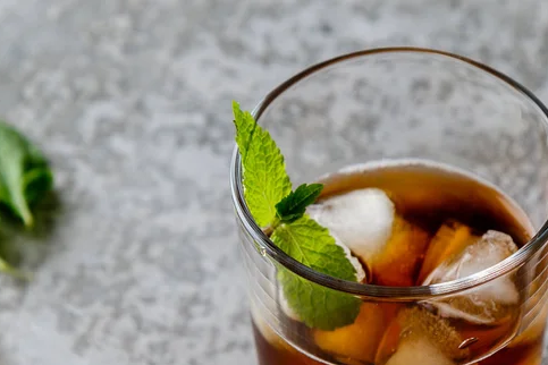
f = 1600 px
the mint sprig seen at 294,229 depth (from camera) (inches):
15.7
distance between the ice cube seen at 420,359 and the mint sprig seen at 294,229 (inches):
1.8
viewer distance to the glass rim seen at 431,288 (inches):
14.5
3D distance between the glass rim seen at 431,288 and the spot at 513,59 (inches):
8.8
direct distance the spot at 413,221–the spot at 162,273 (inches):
4.4
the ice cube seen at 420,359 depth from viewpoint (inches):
15.3
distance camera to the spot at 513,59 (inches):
22.5
